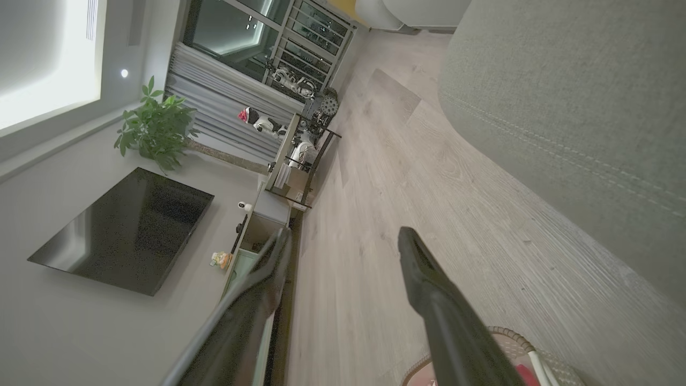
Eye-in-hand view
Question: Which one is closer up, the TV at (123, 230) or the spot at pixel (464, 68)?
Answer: The spot at pixel (464, 68)

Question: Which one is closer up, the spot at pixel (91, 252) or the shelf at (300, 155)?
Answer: The spot at pixel (91, 252)

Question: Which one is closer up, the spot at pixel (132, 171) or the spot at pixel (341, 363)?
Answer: The spot at pixel (341, 363)

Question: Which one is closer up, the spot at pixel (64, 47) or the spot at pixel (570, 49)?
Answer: The spot at pixel (570, 49)

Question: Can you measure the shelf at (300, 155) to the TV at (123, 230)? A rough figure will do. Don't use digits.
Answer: One hundred seventy-six centimetres

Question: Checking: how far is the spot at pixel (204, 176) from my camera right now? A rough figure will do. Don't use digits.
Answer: Two hundred eighty-eight centimetres

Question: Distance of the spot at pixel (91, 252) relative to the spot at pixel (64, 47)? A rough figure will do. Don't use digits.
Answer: Two hundred seven centimetres

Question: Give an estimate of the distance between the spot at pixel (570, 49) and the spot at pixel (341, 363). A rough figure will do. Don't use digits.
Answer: One hundred seventeen centimetres

